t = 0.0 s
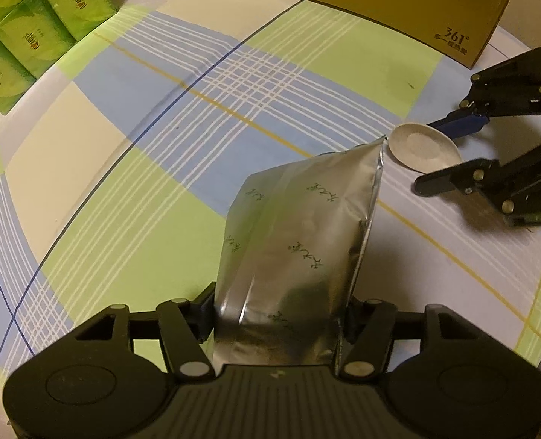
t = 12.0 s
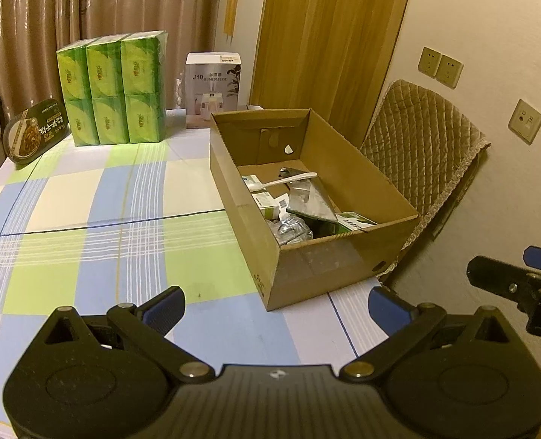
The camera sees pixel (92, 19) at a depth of 0.94 meters.
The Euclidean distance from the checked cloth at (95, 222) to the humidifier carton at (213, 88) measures 0.41 meters.
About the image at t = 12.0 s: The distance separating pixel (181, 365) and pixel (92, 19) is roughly 1.64 meters.
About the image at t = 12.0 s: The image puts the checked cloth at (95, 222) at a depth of 0.43 meters.
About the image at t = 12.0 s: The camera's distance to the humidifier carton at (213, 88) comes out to 0.62 meters.
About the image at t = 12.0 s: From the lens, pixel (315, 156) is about 0.58 meters away.
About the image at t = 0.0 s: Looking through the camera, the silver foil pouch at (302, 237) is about 0.12 meters away.
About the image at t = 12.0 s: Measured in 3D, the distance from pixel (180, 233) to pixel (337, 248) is 0.26 meters.
